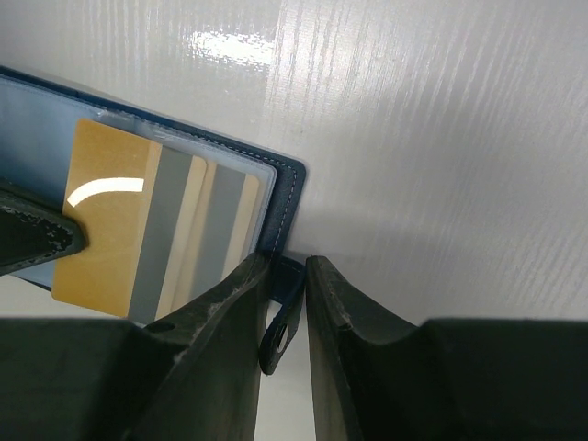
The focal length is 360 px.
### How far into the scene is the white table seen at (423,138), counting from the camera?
roughly 13.2 centimeters

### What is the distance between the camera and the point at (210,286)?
roughly 15.6 centimeters

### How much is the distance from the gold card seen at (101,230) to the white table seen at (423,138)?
roughly 13.8 centimeters

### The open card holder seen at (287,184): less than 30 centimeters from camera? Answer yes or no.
yes

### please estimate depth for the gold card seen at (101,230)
roughly 15.7 centimeters

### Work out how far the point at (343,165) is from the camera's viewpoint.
roughly 14.1 centimeters

